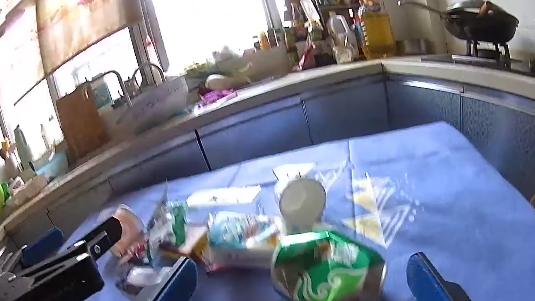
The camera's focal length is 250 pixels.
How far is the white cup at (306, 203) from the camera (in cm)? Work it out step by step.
Actual span ≈ 7.0 cm
Edges: (279, 207), (326, 201)
Span in the image = √((326 - 279)² + (207 - 201)²) = 47 px
Depth = focal length · actual span / span in the image = 250 · 7.0 / 47 = 37.2 cm
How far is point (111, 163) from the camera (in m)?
0.69
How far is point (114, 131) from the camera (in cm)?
105.6
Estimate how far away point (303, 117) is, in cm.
89.7
